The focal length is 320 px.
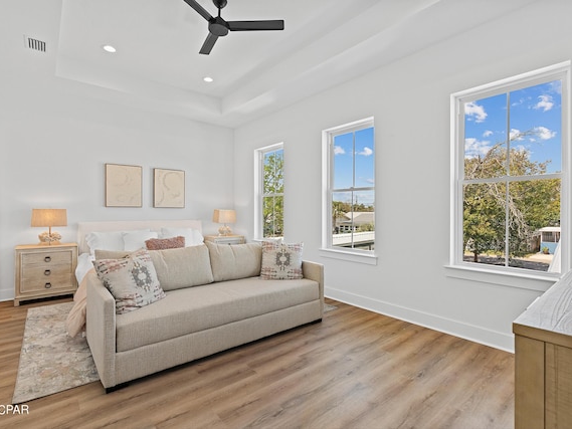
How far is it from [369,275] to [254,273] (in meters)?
1.35

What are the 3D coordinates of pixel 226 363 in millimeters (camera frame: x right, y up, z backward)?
(-456, -1138, -2429)

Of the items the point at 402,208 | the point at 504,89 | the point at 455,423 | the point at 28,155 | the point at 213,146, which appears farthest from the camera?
the point at 213,146

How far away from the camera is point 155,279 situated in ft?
8.41

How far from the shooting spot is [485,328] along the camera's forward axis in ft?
9.22

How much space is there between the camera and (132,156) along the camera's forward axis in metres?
4.95

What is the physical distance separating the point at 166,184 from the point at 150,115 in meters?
1.14

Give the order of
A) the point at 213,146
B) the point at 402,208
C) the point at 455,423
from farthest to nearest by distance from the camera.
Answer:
the point at 213,146
the point at 402,208
the point at 455,423

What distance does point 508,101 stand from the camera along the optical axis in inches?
111

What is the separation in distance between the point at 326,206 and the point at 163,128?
3042 mm

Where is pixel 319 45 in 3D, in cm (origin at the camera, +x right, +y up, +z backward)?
(36, 183, -346)

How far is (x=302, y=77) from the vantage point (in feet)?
12.5

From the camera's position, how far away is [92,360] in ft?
7.89

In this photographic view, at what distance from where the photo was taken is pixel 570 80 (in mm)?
2414

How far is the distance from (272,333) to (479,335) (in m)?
1.81

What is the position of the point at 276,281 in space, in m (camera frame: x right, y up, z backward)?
(-0.09, -0.68, -3.23)

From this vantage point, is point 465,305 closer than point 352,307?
Yes

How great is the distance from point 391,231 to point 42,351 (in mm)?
3405

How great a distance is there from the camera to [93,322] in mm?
2221

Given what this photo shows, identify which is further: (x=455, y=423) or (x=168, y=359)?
(x=168, y=359)

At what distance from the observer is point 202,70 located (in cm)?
426

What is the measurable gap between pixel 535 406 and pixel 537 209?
100 inches

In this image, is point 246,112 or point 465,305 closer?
point 465,305
